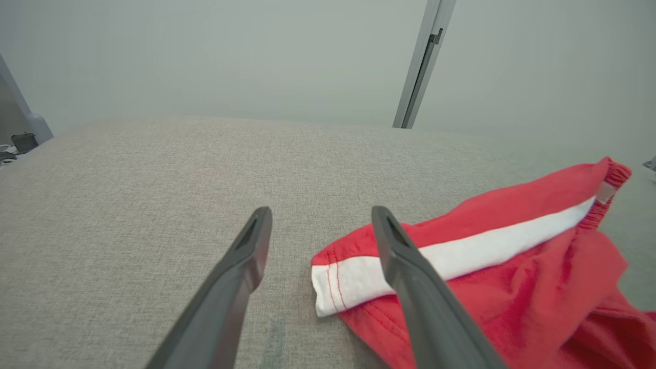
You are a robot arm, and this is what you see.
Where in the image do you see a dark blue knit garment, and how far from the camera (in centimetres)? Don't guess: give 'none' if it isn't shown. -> none
From the camera, how far is pixel (505, 156) in centimetres? Just the number. -> 35.9
